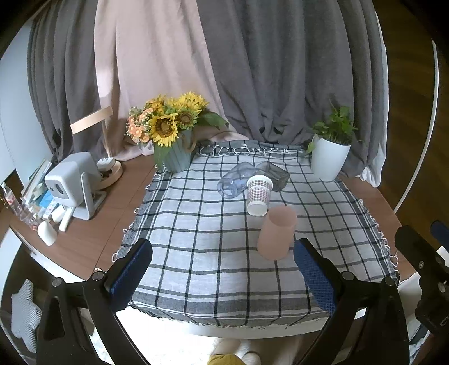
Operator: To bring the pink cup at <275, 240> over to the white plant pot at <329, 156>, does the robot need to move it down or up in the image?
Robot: up
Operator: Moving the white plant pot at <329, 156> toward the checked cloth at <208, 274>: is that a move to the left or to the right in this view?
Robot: left
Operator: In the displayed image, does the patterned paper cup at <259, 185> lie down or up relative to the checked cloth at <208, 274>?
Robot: up
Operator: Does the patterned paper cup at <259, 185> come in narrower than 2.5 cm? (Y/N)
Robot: N
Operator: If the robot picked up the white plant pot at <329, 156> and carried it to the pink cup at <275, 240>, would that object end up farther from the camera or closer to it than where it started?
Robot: closer
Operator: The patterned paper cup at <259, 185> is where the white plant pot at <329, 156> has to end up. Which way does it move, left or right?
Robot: left
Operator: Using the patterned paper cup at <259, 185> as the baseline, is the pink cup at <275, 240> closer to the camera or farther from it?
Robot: closer
